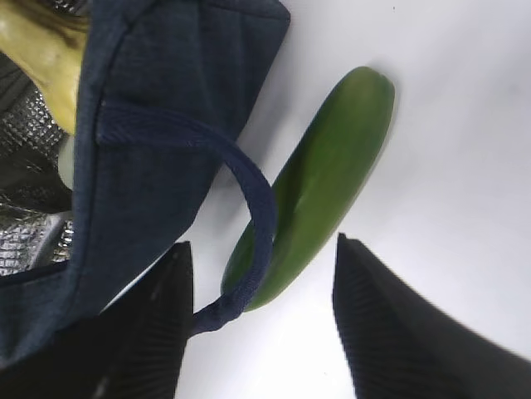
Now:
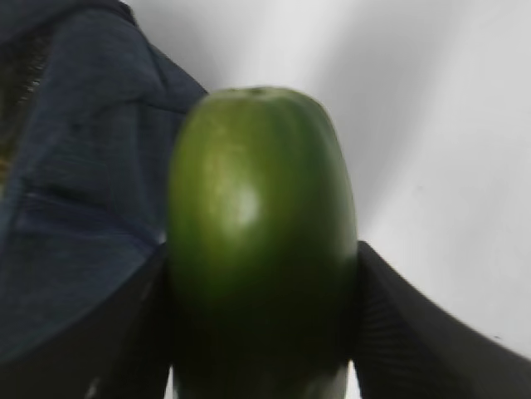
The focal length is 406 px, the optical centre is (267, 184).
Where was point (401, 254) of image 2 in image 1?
[490, 168]
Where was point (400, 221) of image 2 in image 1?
[491, 128]
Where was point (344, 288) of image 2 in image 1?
on the gripper
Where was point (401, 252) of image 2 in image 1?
[492, 165]
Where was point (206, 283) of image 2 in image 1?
moved
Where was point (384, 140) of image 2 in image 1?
[476, 33]
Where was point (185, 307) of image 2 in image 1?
on the gripper
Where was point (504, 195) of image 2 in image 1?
out of view
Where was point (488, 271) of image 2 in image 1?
out of view
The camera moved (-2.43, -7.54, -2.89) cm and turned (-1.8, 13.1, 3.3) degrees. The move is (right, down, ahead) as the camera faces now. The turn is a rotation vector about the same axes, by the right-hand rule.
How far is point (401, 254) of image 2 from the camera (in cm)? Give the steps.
In image 1: (490, 168)
Lens distortion: small
With the camera's turn undone = (490, 168) rotated by (1.8, -13.1, -3.3) degrees = (380, 148)
Parallax in y = 148 - 254 = -106 px
Pixels from centre = 148 - 184 = -36 px
Depth = (focal length · move down - pixels from centre · move ahead) / parallax = (406 · (-7.54) - (-36) · (-2.89)) / (-106) = (-3061.24 - 104.04) / (-106) = -3165.28 / (-106) = 29.9 cm
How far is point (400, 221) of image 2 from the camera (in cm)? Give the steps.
In image 1: (491, 128)
Lens distortion: small
With the camera's turn undone = (491, 128) rotated by (1.8, -13.1, -3.3) degrees = (379, 111)
Parallax in y = 111 - 221 = -110 px
Pixels from centre = 111 - 184 = -73 px
Depth = (focal length · move down - pixels from centre · move ahead) / parallax = (406 · (-7.54) - (-73) · (-2.89)) / (-110) = (-3061.24 - 210.97) / (-110) = -3272.21 / (-110) = 29.7 cm
